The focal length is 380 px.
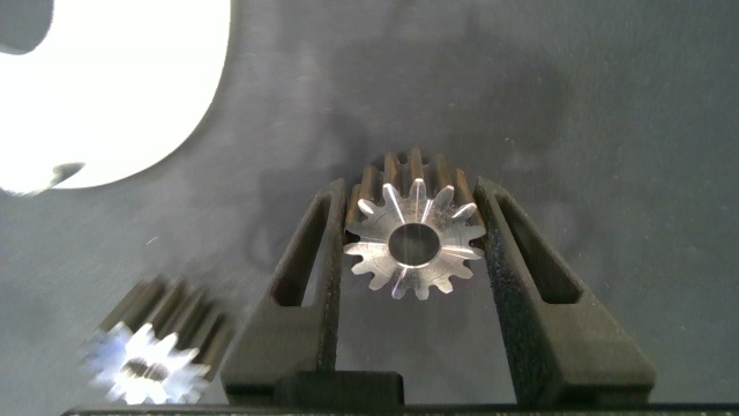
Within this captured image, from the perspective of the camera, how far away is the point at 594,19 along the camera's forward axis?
112 millimetres

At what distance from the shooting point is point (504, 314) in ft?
0.304

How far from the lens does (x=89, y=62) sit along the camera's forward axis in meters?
0.118

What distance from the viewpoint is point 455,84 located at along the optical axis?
0.122 metres

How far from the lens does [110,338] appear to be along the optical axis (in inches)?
5.63

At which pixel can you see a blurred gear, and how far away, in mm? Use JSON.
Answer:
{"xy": [151, 346], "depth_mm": 144}

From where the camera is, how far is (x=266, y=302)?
7.6cm

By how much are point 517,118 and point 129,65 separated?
0.127 metres

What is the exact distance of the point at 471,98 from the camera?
0.408 ft

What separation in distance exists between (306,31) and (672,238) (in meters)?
0.157

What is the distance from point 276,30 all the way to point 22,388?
0.241 metres

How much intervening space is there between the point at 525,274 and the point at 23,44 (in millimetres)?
164

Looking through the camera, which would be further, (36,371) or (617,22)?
(36,371)

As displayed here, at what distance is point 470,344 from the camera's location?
0.586 feet

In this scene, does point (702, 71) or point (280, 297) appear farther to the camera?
point (702, 71)

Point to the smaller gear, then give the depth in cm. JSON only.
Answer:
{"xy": [412, 236], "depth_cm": 10.8}

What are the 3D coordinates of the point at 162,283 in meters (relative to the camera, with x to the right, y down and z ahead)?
(-0.096, 0.034, 0.168)

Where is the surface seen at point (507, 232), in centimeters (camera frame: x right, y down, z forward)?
(3.3, 0.6, 9.4)

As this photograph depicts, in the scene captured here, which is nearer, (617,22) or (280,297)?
(280,297)
